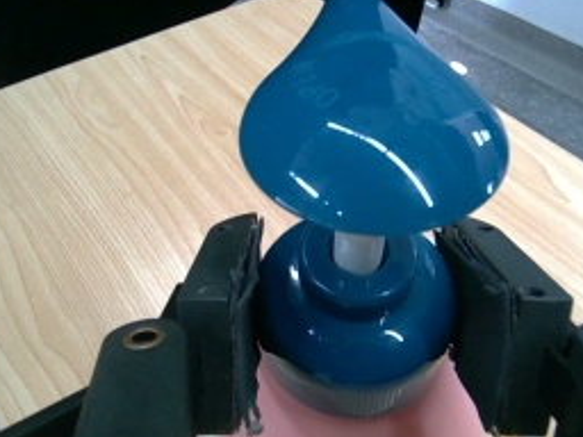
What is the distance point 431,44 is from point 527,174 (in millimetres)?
1416

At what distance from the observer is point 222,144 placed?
1.269 feet

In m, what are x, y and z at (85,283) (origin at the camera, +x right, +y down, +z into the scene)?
(-0.126, 0.040, 0.306)

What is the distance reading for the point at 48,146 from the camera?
38.7cm

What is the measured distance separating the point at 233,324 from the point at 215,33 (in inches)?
18.45

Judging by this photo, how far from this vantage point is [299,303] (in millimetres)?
79

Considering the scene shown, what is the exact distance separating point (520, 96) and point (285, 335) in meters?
1.556

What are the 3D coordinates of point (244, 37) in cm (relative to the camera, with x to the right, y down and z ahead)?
(-4.5, -17.7, 48.6)

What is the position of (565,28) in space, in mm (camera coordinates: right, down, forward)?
(833, -577, 1474)

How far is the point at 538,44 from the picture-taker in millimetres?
1549

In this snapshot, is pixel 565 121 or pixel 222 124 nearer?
pixel 222 124

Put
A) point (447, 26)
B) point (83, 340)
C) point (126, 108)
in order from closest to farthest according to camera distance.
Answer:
point (83, 340) → point (126, 108) → point (447, 26)

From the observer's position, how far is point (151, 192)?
35.5cm

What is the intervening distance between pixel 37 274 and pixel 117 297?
56 millimetres

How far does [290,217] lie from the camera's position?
33.8cm

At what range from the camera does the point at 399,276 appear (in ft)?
0.240

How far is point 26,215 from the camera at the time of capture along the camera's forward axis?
343 mm

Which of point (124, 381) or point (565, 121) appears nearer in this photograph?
point (124, 381)

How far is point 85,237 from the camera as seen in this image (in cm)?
33.0

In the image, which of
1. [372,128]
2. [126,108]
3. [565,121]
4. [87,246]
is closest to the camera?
[372,128]

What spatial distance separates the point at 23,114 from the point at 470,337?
426 mm

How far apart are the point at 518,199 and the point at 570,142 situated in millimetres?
1132

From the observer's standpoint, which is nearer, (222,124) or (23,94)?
(222,124)
